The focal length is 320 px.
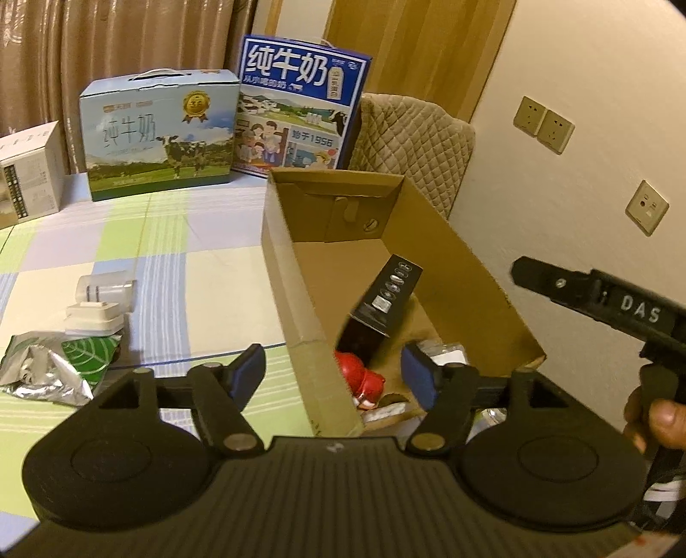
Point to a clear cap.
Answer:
(107, 290)

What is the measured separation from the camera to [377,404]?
32.9cm

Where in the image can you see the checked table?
(180, 266)

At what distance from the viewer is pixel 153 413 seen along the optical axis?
65 mm

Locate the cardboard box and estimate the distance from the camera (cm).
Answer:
(300, 275), 26.5 cm

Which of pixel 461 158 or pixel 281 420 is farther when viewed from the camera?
pixel 461 158

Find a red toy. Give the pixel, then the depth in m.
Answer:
(362,380), 0.324 m

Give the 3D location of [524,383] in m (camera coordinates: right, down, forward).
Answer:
(0.054, 0.032, 0.078)

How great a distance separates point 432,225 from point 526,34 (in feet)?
2.27

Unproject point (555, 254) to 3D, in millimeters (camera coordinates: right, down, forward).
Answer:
(535, -48, 660)

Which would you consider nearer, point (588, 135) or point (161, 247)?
point (161, 247)

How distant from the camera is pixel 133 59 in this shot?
0.88m

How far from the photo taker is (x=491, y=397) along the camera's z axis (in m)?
0.08

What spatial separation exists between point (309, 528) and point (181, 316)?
0.37m

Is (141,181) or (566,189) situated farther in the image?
(566,189)

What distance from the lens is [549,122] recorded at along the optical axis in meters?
0.60

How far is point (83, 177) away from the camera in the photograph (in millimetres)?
485

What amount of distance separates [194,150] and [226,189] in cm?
10.0

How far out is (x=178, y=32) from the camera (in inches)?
34.53

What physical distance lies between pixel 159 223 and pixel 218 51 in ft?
3.29

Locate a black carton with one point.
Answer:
(380, 301)

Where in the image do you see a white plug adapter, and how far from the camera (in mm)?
(97, 316), 260 mm

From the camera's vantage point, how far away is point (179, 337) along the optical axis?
334 millimetres
